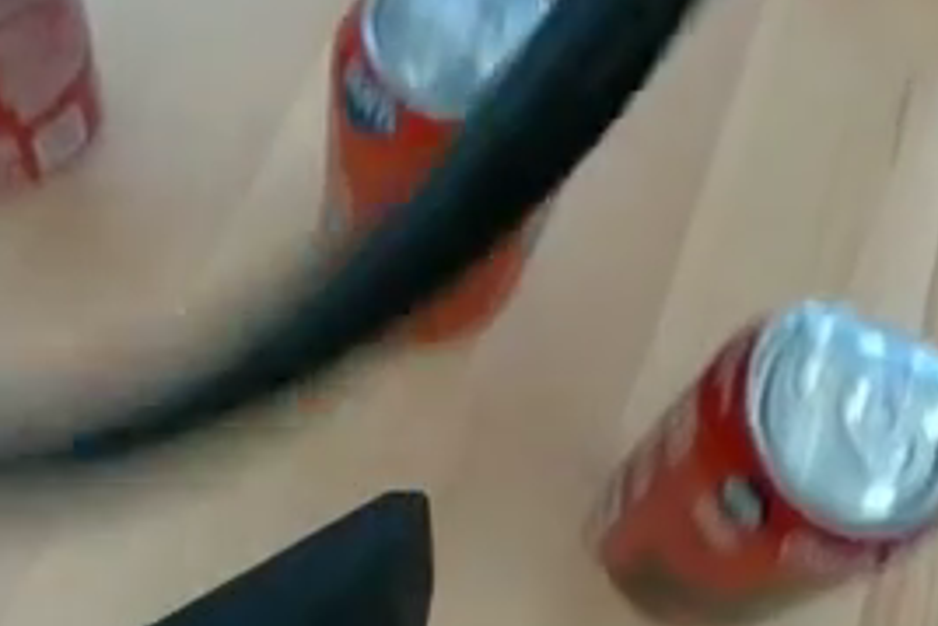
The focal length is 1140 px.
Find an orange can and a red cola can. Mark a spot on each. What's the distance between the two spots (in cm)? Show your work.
Orange can: pixel (435, 29), depth ≈ 25.1 cm
Red cola can: pixel (785, 484), depth ≈ 24.6 cm
Difference in the image plane ≈ 12.6 cm
Depth difference = 25.1 - 24.6 = 0.5 cm
Total distance = √(difference in the image plane² + depth difference²) = √(12.6² + 0.5²) = 12.6 cm
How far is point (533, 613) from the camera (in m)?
0.344
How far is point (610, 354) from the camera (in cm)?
38.4
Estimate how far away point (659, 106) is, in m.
0.427
